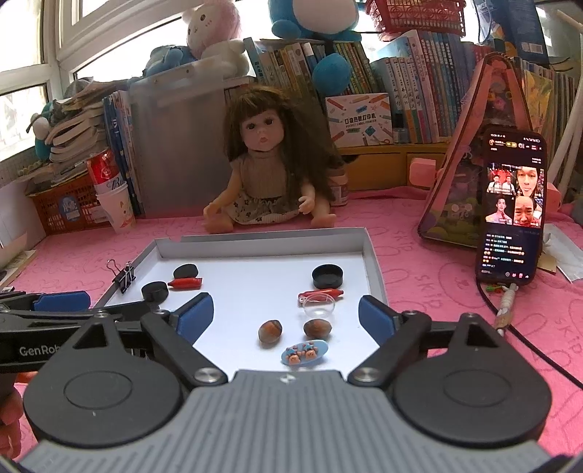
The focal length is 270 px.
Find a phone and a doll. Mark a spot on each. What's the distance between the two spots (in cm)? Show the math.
Phone: pixel (515, 155), depth ≈ 20.2 cm
Doll: pixel (280, 155), depth ≈ 41.1 cm
Difference across the image ≈ 25.3 cm
Depth difference = 41.1 − 20.2 = 20.9 cm
Straight-line distance = √(difference across the image² + depth difference²) = √(25.3² + 20.9²) = 32.8 cm
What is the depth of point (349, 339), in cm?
22.2
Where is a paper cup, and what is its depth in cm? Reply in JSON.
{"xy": [116, 204], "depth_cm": 47.8}
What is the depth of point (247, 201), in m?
0.46
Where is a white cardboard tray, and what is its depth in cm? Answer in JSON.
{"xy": [254, 276], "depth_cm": 32.0}
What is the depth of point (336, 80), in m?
0.42
